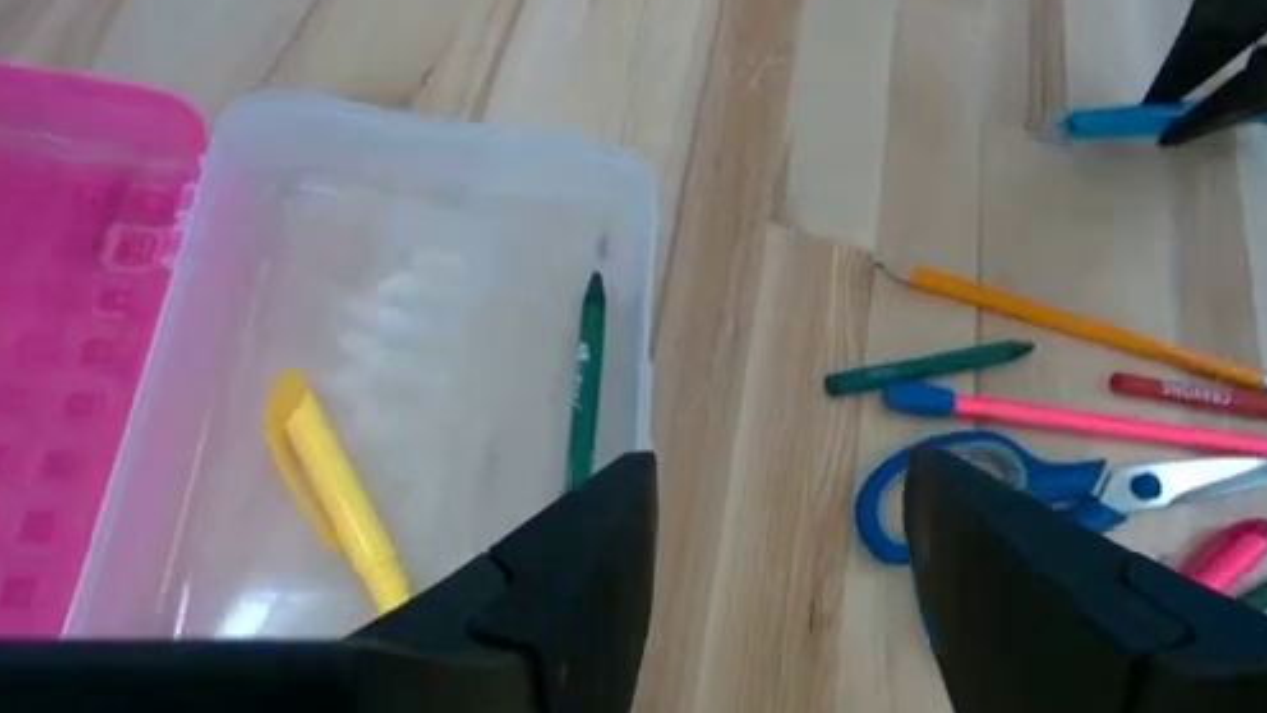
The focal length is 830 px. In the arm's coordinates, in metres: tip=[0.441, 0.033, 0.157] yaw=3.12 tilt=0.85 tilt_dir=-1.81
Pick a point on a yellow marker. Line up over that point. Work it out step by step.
Yellow marker: at (328, 491)
Spot straight below the gripper: (623, 643)
Offset right in the picture ≈ -0.088 m
Offset up in the picture ≈ 0.037 m
Picture right, in the arm's axes = (cos(yaw), sin(yaw)) = (cos(3.12), sin(3.12)) = (-1.000, 0.022)
Picture up, in the arm's axes = (-sin(yaw), cos(yaw)) = (-0.022, -1.000)
Move = offset right × picture right + offset up × picture up = -0.088 × (-1.000, 0.022) + 0.037 × (-0.022, -1.000) = (0.087, -0.039) m
New position = tip + move = (0.441, 0.033) + (0.087, -0.039) = (0.528, -0.006) m
Distance to move = √(0.087² + (-0.039)²) = 0.095 m
Already lined up (within 0.02 m)? 0.095 ≥ 0.02, so no
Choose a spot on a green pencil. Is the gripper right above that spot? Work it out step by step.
Green pencil: at (583, 376)
Spot straight below the gripper: (623, 643)
Offset right in the picture ≈ -0.018 m
Offset up in the picture ≈ 0.081 m
Picture right, in the arm's axes = (cos(yaw), sin(yaw)) = (cos(3.12), sin(3.12)) = (-1.000, 0.022)
Picture up, in the arm's axes = (-sin(yaw), cos(yaw)) = (-0.022, -1.000)
Move = offset right × picture right + offset up × picture up = -0.018 × (-1.000, 0.022) + 0.081 × (-0.022, -1.000) = (0.016, -0.081) m
New position = tip + move = (0.441, 0.033) + (0.016, -0.081) = (0.457, -0.048) m
Distance to move = √(0.016² + (-0.081)²) = 0.083 m
Lined up (within 0.02 m)? 0.083 ≥ 0.02, so no
